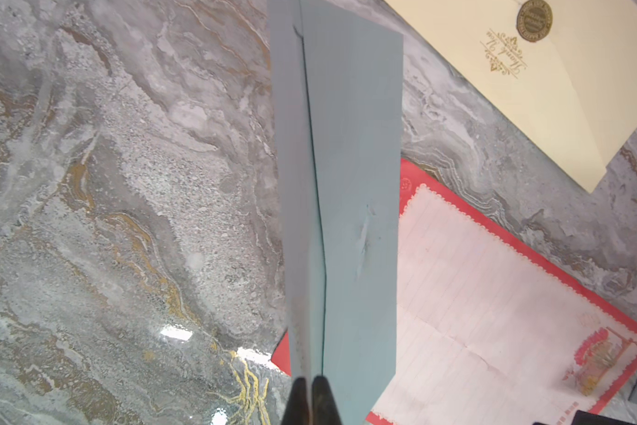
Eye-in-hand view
If the wrist turned the camera toward the round gold seal, would it be turning left or right? right
To slide the round gold seal away from the centre of the photo, which side of it should I push, left or right? left
Scanning this photo from bottom to top, which do you reach first, the round gold seal or the envelope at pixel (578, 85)? the envelope
